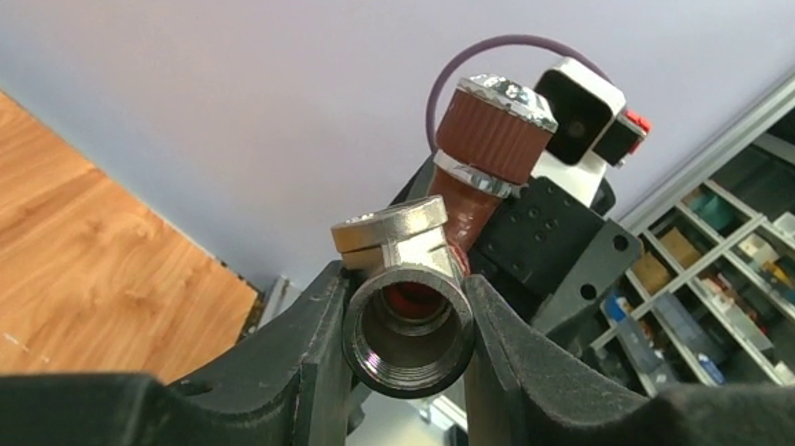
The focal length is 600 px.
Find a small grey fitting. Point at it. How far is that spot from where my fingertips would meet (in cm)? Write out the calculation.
Where the fingertips would meet: pixel (410, 284), depth ≈ 14.9 cm
Small grey fitting: pixel (408, 326), depth ≈ 13.3 cm
Forward = object depth - fingertip depth = 13.3 - 14.9 = -1.6 cm
Right of the fingertips ≈ 0.0 cm
Down from the fingertips ≈ 0.8 cm
Total distance = sqrt(forward^2 + right^2 + down^2) = sqrt((-1.6)^2 + 0.0^2 + 0.8^2) = 1.8 cm
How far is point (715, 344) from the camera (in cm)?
433.8
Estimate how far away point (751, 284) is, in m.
4.426
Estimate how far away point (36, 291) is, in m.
0.542
